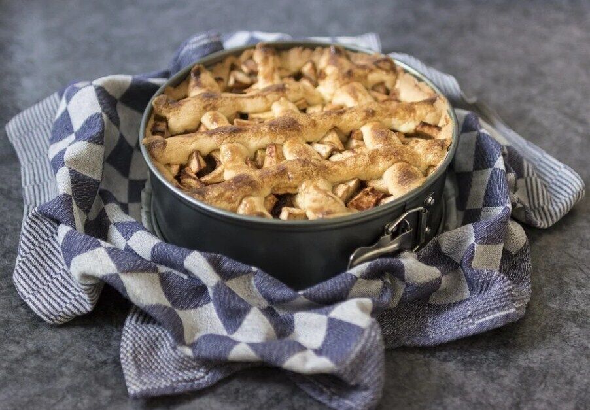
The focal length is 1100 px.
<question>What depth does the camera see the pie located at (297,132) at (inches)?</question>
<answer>about 33.8in</answer>
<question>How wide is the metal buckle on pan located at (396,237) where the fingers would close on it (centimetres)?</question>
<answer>about 2.3cm</answer>
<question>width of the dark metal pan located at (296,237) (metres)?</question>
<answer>about 0.209m</answer>
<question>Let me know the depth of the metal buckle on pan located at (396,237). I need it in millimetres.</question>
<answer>about 819mm</answer>
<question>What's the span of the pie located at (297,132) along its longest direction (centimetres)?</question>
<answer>about 24.2cm</answer>
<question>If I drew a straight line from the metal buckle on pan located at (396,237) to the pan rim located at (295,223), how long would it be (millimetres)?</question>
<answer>about 89mm</answer>
